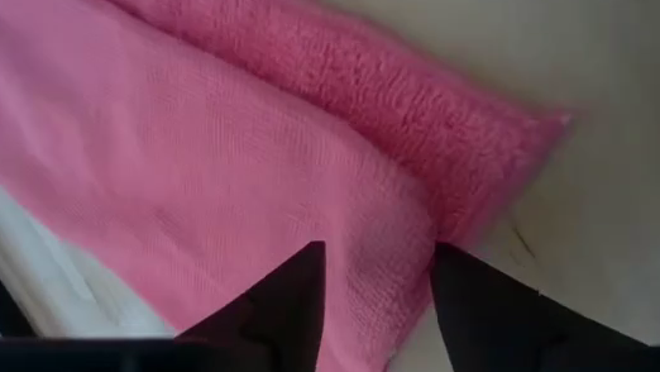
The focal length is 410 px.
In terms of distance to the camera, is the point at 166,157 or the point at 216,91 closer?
the point at 216,91

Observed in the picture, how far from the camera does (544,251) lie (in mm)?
102

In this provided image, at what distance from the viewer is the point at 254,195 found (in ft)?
0.475

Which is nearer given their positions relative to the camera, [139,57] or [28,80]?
[139,57]

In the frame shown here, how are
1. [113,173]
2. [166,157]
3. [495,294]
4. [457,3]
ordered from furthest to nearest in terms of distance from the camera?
[113,173]
[166,157]
[457,3]
[495,294]

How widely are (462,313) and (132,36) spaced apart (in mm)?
145

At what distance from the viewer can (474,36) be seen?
0.094 metres

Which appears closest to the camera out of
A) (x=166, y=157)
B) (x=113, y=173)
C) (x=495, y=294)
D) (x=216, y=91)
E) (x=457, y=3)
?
(x=495, y=294)

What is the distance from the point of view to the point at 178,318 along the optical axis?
19.8 centimetres

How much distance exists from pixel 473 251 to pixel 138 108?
5.30 inches

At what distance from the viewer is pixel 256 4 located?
12.3 centimetres

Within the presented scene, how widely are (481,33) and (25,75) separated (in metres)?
0.206

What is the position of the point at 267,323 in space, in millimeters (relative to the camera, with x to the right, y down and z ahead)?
(-10, 21, 64)

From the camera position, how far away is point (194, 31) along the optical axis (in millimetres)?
140

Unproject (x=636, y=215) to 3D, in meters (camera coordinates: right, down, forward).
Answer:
(0.069, 0.007, 0.088)

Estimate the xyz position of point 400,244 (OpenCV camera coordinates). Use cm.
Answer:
(2.0, 1.7, 11.6)

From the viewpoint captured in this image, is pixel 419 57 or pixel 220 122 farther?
pixel 220 122

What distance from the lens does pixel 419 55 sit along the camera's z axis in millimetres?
102

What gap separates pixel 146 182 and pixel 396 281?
11.7cm

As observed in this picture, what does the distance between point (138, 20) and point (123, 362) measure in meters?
0.147

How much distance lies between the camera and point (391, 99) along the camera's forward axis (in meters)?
0.109

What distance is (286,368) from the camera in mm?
63

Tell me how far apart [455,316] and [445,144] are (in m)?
0.043
